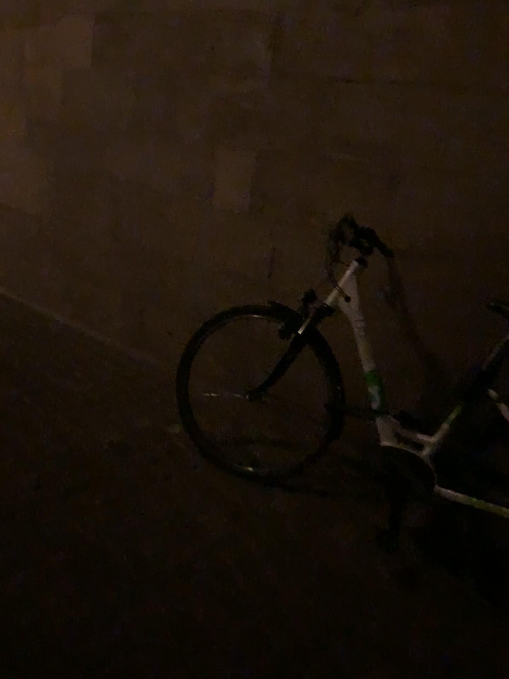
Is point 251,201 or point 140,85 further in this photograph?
point 140,85

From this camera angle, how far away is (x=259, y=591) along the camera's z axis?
1.73m

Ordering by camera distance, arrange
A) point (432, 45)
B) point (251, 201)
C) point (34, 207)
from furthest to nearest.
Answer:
point (34, 207) > point (251, 201) > point (432, 45)

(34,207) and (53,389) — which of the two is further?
(34,207)

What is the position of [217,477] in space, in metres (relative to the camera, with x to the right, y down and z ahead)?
(-0.15, 0.58, 2.26)

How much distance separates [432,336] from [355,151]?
812 mm

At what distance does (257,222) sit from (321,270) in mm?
400

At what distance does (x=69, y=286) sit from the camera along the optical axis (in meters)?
3.56

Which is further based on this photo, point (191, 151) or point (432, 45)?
point (191, 151)

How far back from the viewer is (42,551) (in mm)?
1780

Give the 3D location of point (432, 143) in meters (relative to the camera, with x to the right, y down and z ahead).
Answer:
(0.67, -0.71, 2.11)

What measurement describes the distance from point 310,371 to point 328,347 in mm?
228

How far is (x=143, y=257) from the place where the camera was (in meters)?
3.12

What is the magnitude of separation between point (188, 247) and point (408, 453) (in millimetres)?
1579

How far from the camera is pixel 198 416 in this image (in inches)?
108

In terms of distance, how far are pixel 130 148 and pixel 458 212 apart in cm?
181

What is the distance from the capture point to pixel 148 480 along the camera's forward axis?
220 centimetres

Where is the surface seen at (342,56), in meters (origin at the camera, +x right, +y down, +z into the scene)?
(0.36, -1.11, 2.27)

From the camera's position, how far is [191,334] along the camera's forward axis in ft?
9.86

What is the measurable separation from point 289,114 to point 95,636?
2.08 meters

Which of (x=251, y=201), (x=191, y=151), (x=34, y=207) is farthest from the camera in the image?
(x=34, y=207)

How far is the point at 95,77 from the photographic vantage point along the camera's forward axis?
10.2 ft

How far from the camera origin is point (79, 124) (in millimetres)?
3254
